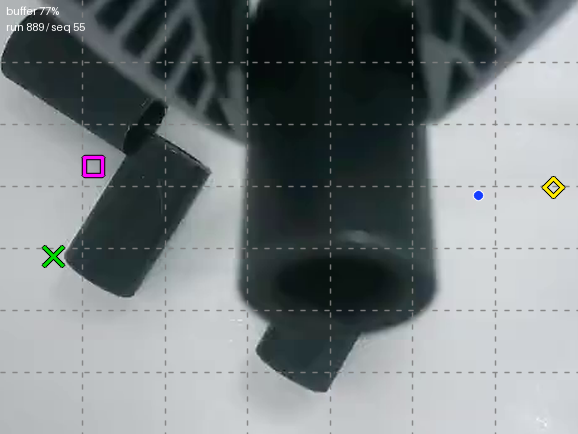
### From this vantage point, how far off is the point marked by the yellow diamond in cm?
25.3

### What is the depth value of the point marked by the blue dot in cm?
25.4

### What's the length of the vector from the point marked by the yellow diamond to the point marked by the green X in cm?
22.5

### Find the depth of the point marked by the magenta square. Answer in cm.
26.1

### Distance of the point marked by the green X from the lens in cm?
26.0

